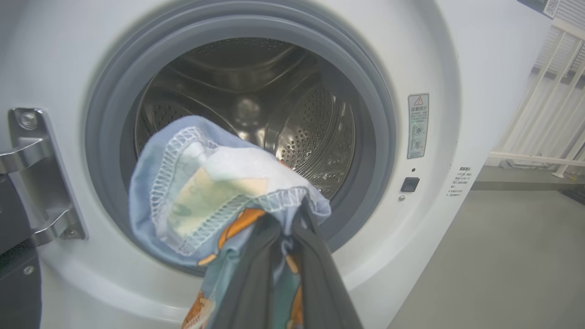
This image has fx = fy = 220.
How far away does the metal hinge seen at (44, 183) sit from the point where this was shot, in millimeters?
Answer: 194mm.
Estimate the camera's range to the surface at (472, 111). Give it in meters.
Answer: 0.254m.
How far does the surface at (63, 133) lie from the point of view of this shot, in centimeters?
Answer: 18.7cm.
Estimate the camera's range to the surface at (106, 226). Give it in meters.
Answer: 0.234m.
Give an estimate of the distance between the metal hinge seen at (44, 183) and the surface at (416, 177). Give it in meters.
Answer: 0.409m.
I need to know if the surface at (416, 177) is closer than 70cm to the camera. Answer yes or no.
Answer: Yes.
